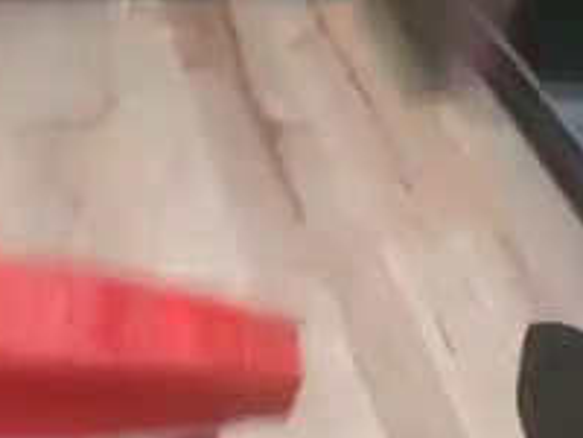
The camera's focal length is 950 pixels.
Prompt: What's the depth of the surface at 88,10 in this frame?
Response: approximately 0.730 meters

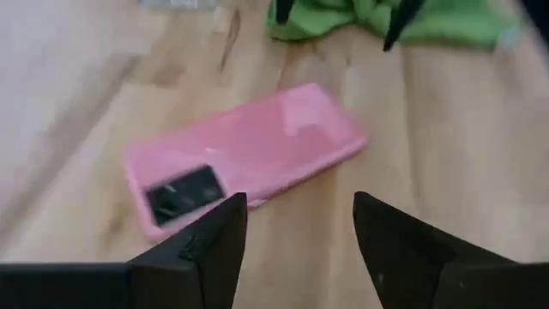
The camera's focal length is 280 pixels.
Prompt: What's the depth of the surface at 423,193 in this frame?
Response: approximately 0.192 meters

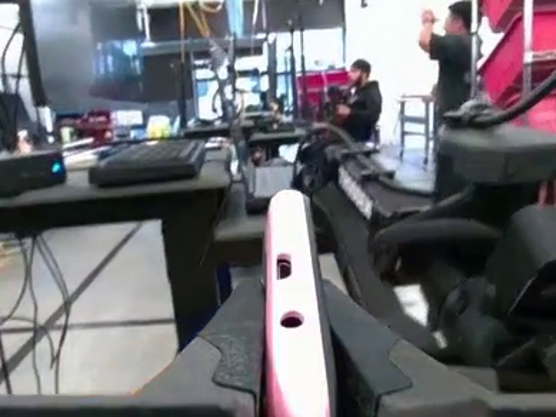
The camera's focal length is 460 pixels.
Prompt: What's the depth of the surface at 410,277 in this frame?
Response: approximately 0.318 meters

